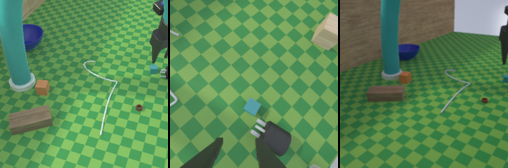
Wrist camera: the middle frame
To center the block seen at (330,31) on the tool axis, the gripper moves 181 mm to the right and 172 mm up.
To grasp the cube seen at (251,107), the jaws have to slide right.
As shown by the wrist cam, the gripper reaches the cube seen at (251,107) in aim by moving up.
In the pointing direction, the distance still to close between the jaws and the cube seen at (251,107) is 81 mm.
Distance from the fingertips to the charger seen at (273,137): 76 mm.
The block seen at (330,31) has a depth from the camera of 258 mm.
